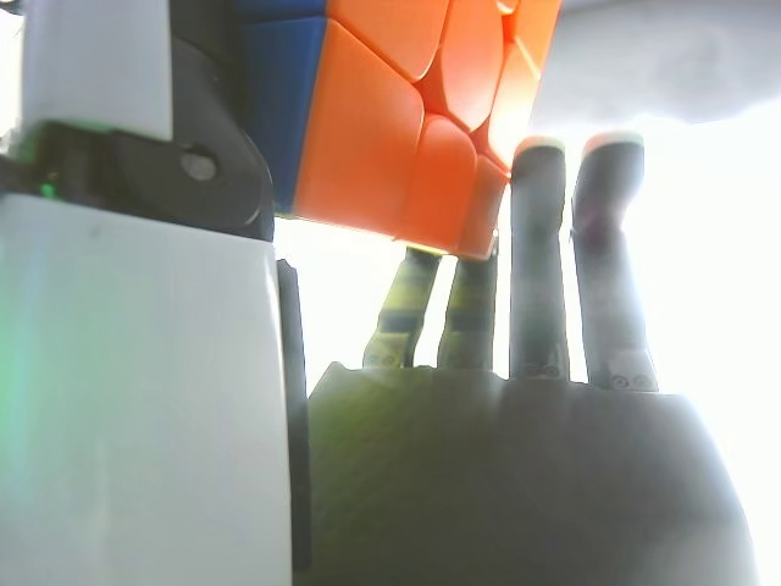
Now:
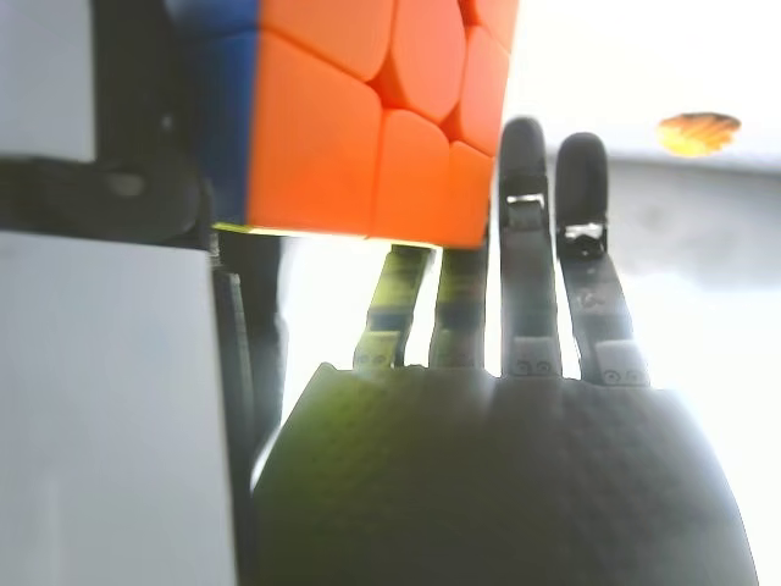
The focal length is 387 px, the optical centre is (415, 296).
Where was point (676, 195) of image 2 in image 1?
[628, 40]
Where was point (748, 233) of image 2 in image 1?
[709, 57]
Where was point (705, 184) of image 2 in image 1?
[655, 20]
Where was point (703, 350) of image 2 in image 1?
[691, 195]
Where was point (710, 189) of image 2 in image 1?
[661, 23]
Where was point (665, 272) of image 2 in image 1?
[634, 123]
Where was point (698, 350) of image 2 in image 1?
[686, 196]
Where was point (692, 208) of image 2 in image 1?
[647, 48]
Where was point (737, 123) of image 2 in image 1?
out of view
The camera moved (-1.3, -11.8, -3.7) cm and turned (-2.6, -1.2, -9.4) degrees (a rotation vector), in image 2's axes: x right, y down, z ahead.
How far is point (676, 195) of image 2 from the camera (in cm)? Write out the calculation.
Same point in image 1: (628, 40)
Lens distortion: too large to triangulate
Estimated depth ≈ 36.2 cm
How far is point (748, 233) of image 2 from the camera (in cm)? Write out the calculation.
Same point in image 1: (709, 57)
Lens distortion: too large to triangulate
Estimated depth ≈ 33.7 cm
